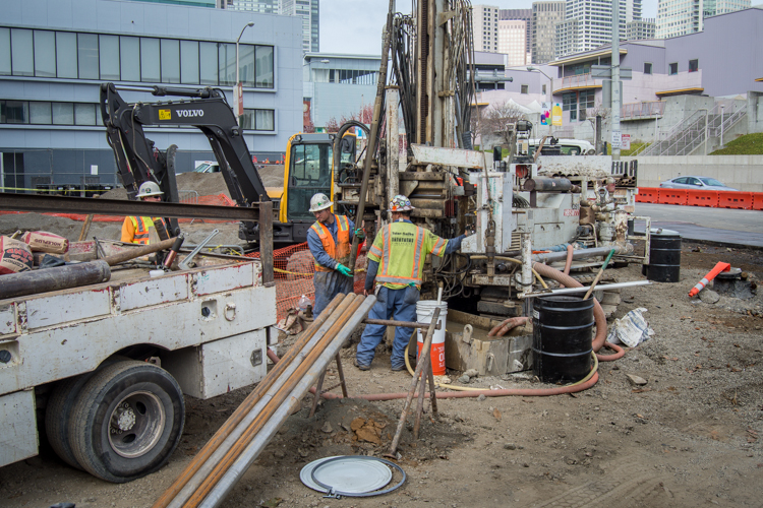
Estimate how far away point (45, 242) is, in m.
4.926
